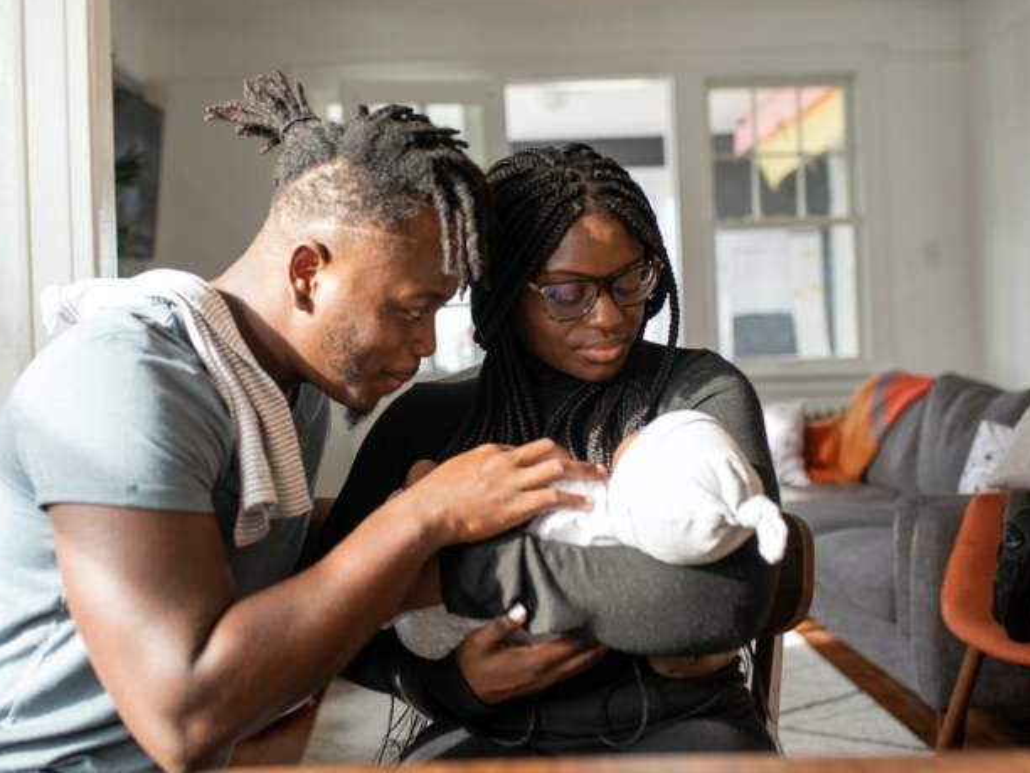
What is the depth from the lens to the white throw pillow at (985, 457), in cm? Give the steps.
Opposite edges: (998, 422), (971, 494)
True size parallel to the image plane ≈ 28.6 cm
Size in pixels = sqrt((998 - 971)^2 + (494 - 422)^2) = 77 px
Focal length ≈ 1160 px
Distance from the camera = focal length * true size / size in pixels = 1160 * 28.6 / 77 = 430.9 cm
